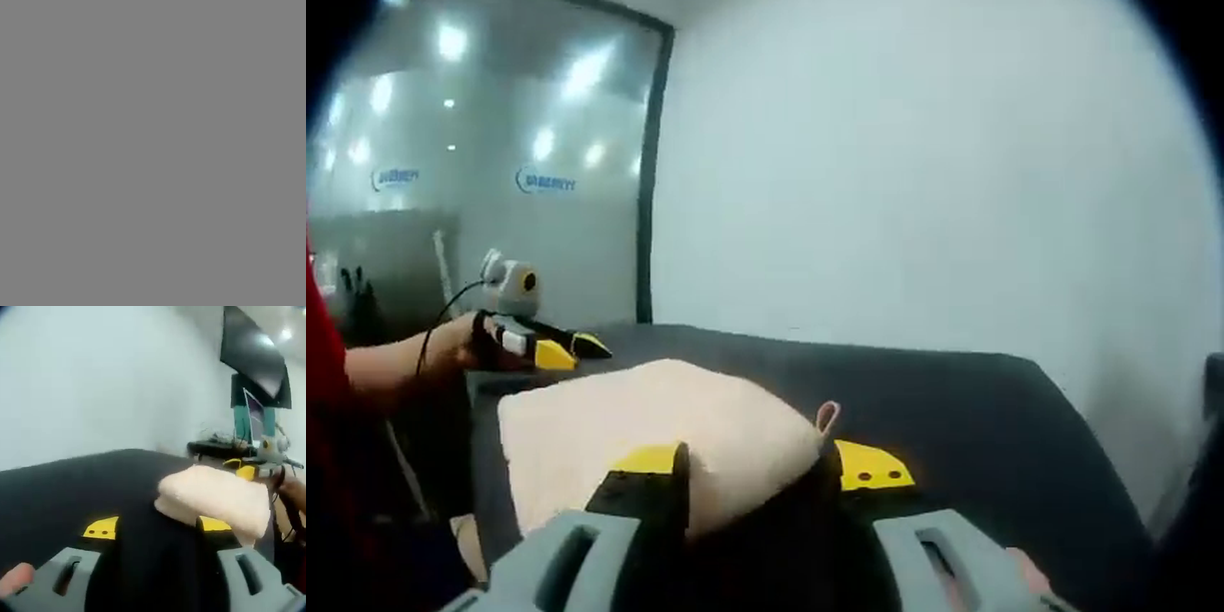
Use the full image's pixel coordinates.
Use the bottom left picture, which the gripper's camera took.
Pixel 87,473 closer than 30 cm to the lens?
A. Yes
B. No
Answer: B
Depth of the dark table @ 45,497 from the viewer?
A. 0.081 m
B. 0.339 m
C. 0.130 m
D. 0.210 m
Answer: D
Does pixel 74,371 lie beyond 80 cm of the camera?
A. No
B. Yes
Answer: A
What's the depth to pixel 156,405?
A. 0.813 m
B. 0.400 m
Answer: A
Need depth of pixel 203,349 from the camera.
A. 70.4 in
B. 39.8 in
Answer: B
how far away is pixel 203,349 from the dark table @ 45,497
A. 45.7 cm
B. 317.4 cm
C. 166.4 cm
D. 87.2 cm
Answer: C
